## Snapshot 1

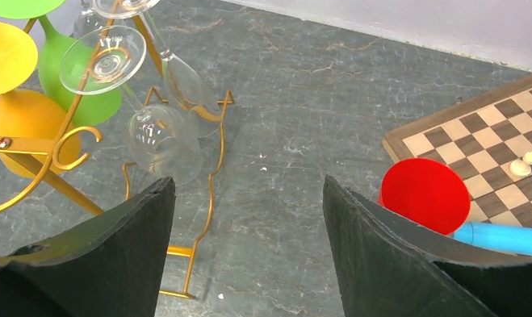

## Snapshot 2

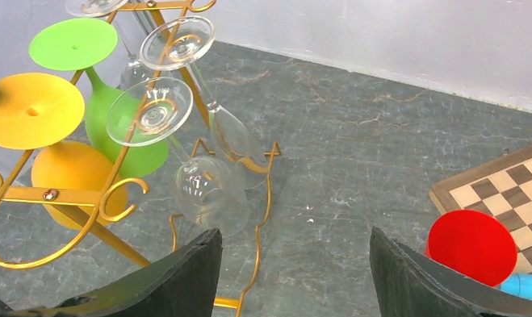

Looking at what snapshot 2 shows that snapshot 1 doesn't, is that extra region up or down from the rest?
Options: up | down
up
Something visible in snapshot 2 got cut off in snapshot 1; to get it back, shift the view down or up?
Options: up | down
up
